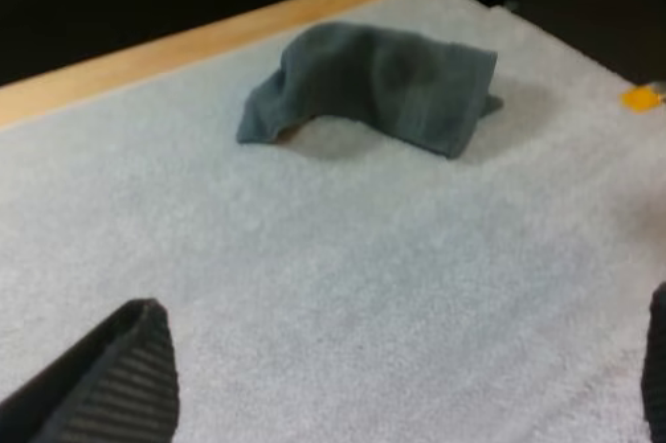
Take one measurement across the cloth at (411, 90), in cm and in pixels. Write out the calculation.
True size ≈ 19.3 cm
Edges: (266, 80), (491, 97)
Size in pixels = √((491 - 266)² + (97 - 80)²) = 226 px
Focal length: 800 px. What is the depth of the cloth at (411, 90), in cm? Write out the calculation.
Depth = focal length · true size / size in pixels = 800 · 19.3 / 226 = 68.3 cm
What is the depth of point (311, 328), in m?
0.526
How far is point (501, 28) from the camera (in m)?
0.849
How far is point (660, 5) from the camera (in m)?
1.366
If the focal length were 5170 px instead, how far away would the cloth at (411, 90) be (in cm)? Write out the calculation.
Depth = focal length · true size / size in pixels = 5170 · 19.3 / 226 = 441.5 cm
